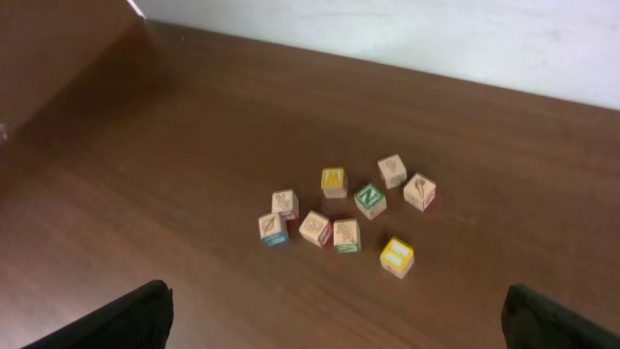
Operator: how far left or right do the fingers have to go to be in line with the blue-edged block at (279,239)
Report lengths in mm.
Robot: 79 mm to the left
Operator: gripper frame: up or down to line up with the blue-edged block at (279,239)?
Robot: down
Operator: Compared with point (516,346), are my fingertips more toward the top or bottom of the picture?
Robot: top
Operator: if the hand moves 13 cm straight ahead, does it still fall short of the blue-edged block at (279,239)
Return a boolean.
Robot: true
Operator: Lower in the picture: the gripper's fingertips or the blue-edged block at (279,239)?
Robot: the gripper's fingertips
